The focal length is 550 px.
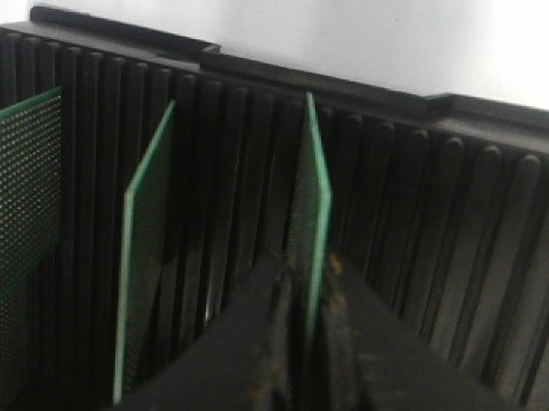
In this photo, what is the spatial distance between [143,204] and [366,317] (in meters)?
0.061

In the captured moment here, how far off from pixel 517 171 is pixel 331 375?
8.0 centimetres

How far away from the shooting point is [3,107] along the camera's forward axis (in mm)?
201

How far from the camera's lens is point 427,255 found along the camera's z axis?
15.2 cm

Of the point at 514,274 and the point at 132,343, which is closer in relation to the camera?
the point at 514,274

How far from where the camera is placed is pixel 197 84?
0.565 ft

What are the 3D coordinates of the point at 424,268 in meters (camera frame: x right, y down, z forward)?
(0.042, 0.017, 0.153)

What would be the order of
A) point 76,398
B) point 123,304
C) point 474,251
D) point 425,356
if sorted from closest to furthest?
point 425,356 < point 76,398 < point 123,304 < point 474,251

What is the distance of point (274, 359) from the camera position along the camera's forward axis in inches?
3.24

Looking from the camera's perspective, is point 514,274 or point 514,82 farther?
point 514,82

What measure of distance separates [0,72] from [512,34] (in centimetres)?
17.2

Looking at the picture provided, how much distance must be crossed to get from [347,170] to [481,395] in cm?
9.6

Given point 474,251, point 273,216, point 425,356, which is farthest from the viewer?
point 273,216

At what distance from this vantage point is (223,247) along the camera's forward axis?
178 millimetres

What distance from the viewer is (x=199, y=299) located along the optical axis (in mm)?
190

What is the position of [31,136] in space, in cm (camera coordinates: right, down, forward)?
(-7.6, -2.2, 17.7)

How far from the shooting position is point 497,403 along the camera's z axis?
0.206 feet

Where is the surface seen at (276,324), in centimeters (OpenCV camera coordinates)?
(0.0, 2.0, 9.5)

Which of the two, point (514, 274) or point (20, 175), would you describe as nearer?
point (514, 274)

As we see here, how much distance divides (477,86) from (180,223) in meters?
0.105

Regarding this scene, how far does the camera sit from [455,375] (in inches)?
2.80

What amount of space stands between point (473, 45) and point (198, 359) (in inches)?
5.28

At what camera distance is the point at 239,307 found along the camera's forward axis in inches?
3.95
